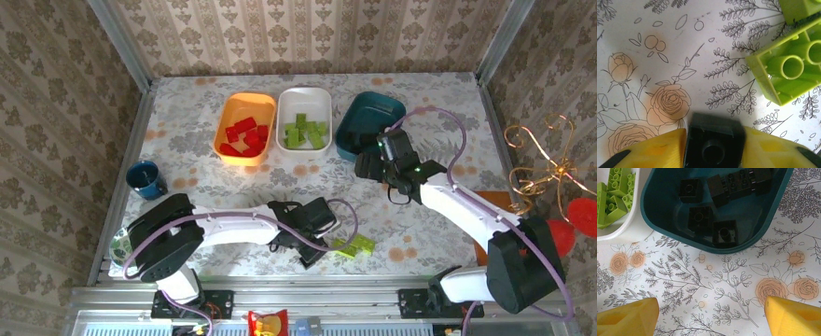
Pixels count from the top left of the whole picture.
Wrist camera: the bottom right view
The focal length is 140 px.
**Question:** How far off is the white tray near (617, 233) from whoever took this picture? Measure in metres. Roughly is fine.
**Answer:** Somewhere near 0.18 metres.

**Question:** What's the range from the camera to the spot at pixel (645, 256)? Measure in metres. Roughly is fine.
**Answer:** 0.24 metres or so.

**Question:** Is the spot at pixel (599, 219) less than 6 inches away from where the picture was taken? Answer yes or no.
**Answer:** no

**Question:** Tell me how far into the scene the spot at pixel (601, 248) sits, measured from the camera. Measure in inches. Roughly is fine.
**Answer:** About 11 inches.

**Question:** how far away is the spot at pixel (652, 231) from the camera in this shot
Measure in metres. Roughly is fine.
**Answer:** The camera is 0.23 metres from the spot at pixel (652, 231).

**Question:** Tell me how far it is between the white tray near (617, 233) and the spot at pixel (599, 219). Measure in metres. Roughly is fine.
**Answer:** Somewhere around 0.09 metres.

